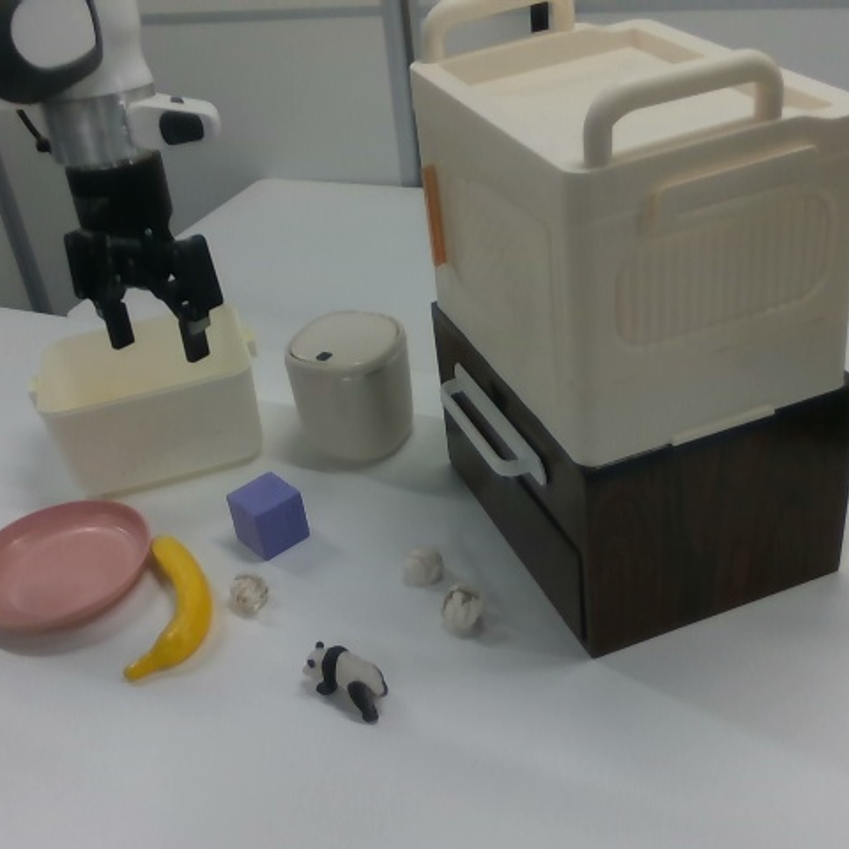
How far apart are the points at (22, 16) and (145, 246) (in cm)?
20.5
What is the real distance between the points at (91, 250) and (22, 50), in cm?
22.8
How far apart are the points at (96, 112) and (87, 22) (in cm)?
6.9
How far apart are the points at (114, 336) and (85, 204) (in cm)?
13.7
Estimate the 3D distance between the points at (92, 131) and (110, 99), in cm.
2.7
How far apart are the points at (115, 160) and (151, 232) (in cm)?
6.1
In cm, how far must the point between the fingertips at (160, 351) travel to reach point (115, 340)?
4.5
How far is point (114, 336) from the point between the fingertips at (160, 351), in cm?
4.6
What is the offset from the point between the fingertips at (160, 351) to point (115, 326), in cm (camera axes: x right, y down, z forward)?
-4.1, -2.2, 1.2
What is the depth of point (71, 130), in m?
0.797
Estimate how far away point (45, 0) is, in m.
0.707
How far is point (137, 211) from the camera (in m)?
0.833
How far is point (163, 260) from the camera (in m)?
0.854
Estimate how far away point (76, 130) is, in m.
0.796
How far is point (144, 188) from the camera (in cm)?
83.1
